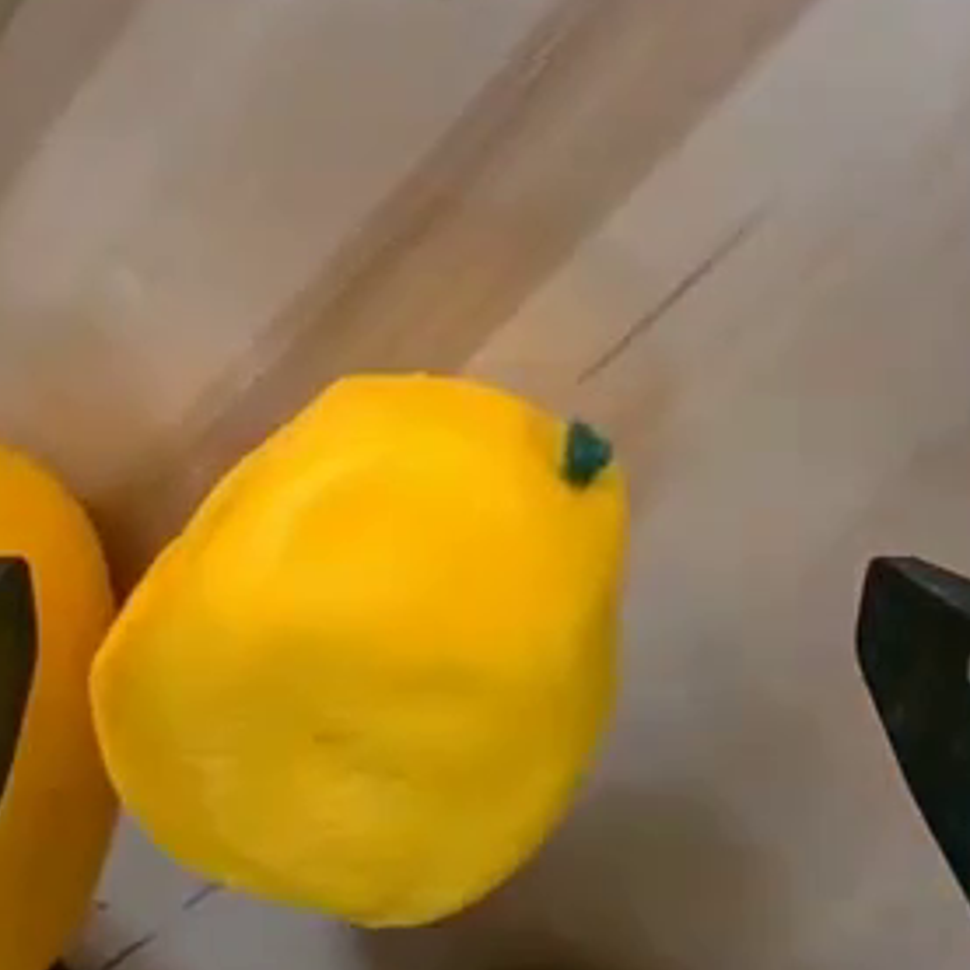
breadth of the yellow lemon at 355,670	45 mm
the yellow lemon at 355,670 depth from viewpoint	101 mm
